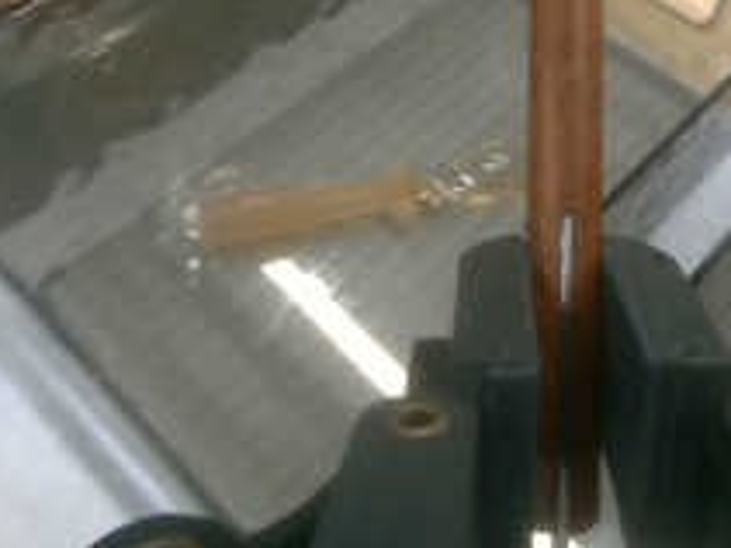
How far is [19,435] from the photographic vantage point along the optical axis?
0.882 feet

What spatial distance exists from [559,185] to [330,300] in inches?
7.75

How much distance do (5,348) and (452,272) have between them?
0.517ft

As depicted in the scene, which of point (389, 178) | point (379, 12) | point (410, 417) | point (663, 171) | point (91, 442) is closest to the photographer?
point (410, 417)

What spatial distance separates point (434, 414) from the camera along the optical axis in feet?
0.23

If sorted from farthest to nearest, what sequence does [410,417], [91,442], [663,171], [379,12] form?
1. [379,12]
2. [91,442]
3. [663,171]
4. [410,417]

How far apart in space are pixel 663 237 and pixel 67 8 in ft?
0.75

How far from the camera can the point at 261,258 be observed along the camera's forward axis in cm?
29.3

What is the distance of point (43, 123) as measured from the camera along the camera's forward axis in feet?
0.83

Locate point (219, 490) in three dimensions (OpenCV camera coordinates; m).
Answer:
(-0.045, 0.069, 0.253)

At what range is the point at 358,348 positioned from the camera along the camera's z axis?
27.2 cm

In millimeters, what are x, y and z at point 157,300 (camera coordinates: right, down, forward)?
(-73, 9, 288)

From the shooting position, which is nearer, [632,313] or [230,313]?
[632,313]

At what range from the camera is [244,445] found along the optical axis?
25.9 centimetres

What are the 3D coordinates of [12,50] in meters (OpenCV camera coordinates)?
(-0.111, -0.072, 0.261)

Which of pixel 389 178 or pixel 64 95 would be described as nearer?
pixel 64 95

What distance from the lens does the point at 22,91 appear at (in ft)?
0.79

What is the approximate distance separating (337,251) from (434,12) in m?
0.14

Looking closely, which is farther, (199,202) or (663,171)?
(199,202)

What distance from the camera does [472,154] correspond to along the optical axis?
30.9 centimetres

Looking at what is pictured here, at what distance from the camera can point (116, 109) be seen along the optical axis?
0.27 m

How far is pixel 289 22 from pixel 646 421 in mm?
262

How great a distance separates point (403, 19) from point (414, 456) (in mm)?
315
